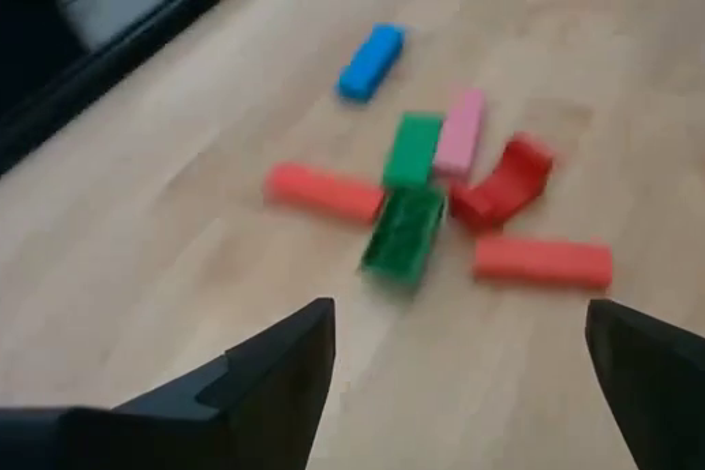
Which way should the gripper move sideways to bump into the red block @ column 302, row 185, left or right, from the camera's view? Return JSON.
Answer:
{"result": "left"}
With x increasing to the right across the image, is the x-coordinate of the red block @ column 302, row 185 less than that of the small green block @ column 408, row 161? Return JSON.
Answer:
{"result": "yes"}
Is there more horizontal room between the long pink block @ column 460, row 134 and the left edge of the photo than between it and the right edge? Return JSON.
Answer:
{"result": "yes"}
If the long pink block @ column 460, row 134 were pushed to the right in the image, would it end up nearer the photo's centre? Return JSON.
Answer:
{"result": "no"}
